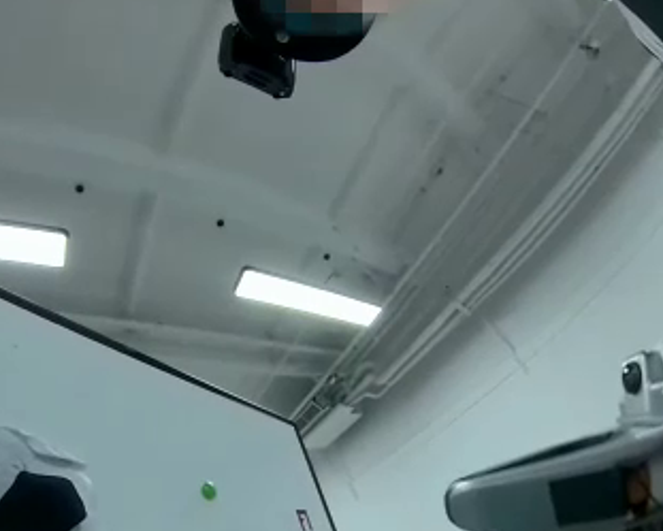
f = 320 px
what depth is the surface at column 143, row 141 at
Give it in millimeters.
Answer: 2094
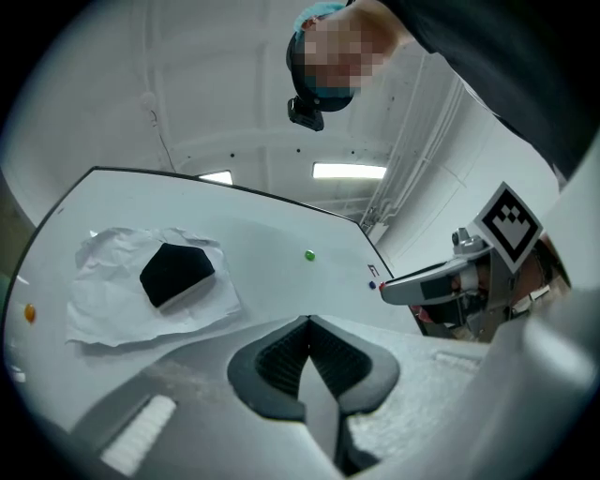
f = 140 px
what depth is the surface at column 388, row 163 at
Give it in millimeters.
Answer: 2158
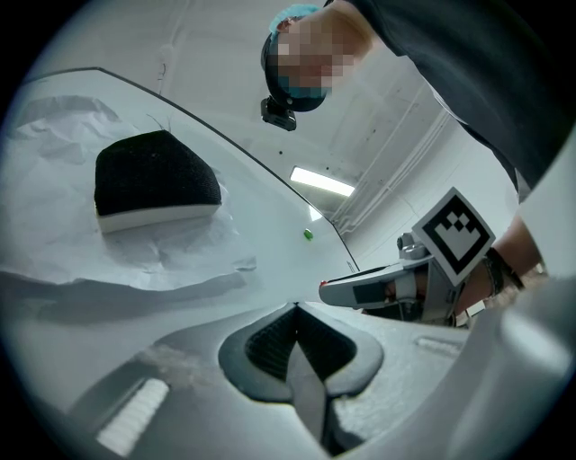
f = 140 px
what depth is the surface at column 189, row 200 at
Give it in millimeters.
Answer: 99
